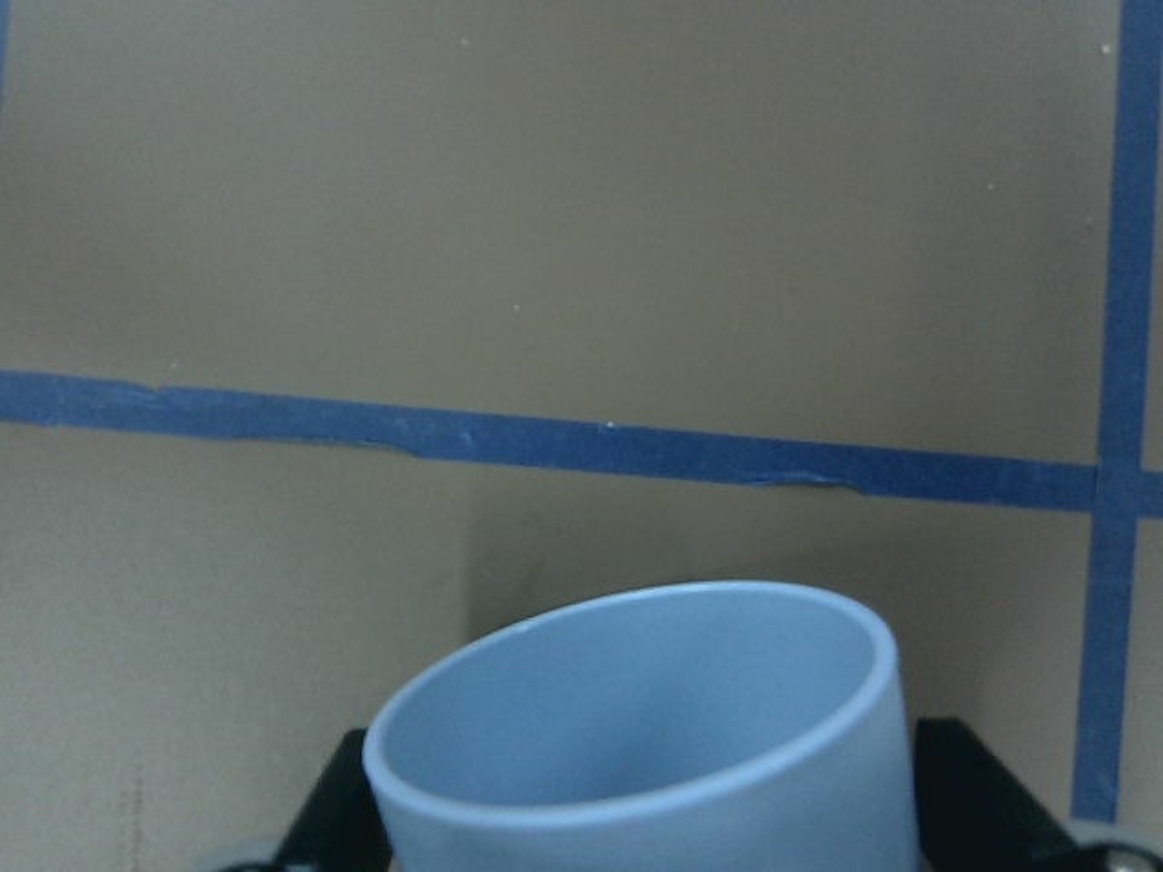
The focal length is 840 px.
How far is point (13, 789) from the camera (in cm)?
16.1
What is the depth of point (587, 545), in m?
0.17
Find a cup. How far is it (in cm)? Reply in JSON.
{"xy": [704, 725], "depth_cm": 15.1}
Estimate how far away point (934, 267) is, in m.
0.17
